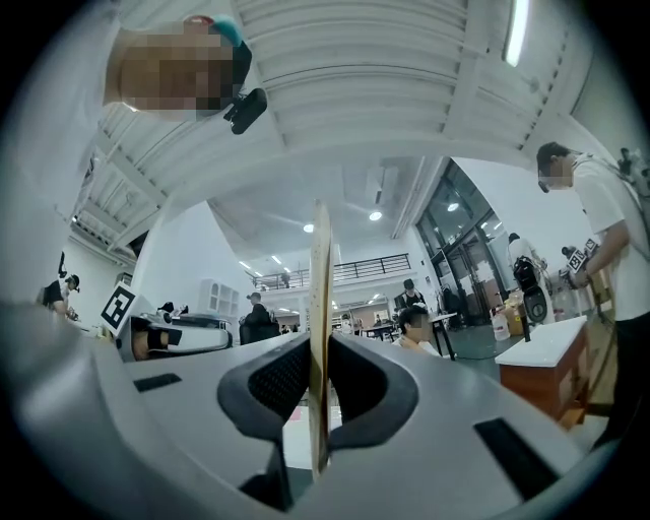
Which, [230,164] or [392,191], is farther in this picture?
[392,191]

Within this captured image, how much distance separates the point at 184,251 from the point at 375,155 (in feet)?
11.61

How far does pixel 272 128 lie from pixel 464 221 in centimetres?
501.9

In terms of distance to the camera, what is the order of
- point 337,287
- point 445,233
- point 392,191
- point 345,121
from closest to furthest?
point 345,121
point 445,233
point 392,191
point 337,287

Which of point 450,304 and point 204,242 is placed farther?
point 450,304

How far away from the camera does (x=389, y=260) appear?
6.77 metres

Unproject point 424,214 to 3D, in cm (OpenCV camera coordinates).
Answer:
(387.8, -178.5, 534.0)

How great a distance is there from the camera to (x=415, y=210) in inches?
206.72

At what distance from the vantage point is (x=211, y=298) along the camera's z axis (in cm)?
275.3

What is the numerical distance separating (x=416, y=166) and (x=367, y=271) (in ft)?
14.91

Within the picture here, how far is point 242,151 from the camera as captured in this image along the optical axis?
1422 millimetres

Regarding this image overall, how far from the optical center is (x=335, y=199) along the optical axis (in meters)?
5.48

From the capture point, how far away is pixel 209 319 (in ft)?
4.49

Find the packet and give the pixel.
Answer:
[319, 294]

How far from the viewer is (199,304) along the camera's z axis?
2.56m

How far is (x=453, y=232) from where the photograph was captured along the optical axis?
4.00 meters

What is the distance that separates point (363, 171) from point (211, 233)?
15.548ft

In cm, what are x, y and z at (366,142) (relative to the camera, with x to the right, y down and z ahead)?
(40.3, -116.9, 128.9)
